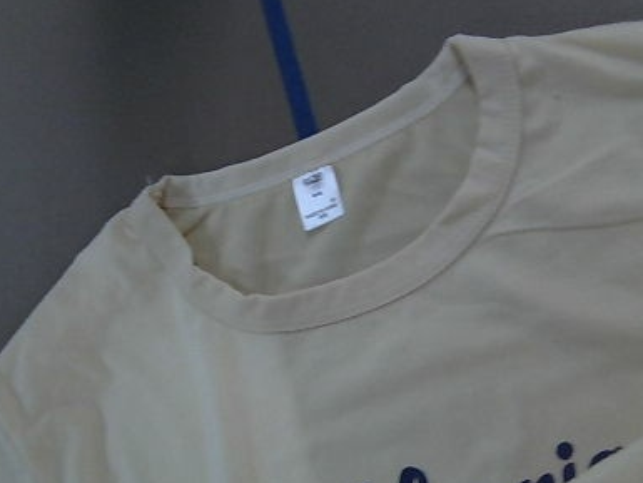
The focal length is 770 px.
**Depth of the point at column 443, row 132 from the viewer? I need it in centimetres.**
33.7 cm

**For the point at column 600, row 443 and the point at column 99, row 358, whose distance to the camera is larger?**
the point at column 99, row 358

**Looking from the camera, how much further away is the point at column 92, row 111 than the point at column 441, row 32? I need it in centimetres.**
6.5 cm

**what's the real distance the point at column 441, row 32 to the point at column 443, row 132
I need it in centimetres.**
4.4 cm

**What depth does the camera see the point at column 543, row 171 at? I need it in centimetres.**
31.7 cm

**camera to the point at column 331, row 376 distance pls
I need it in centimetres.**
34.0 cm

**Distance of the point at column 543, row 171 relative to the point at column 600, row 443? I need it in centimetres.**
11.0 cm

